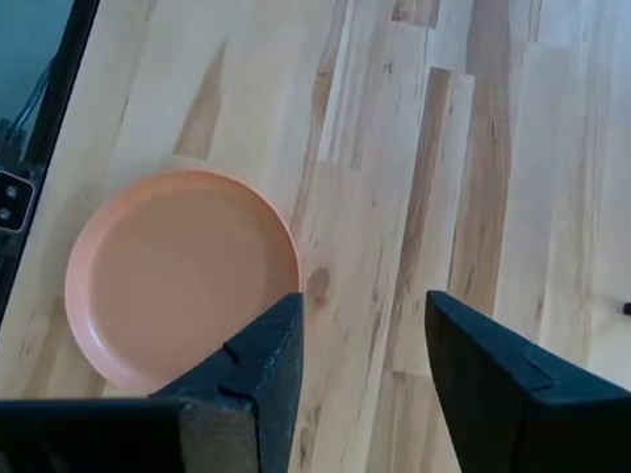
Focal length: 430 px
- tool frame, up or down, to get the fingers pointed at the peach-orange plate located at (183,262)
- down
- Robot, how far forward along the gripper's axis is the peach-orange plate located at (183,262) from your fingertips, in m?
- approx. 0.235 metres
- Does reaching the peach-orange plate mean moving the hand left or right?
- left
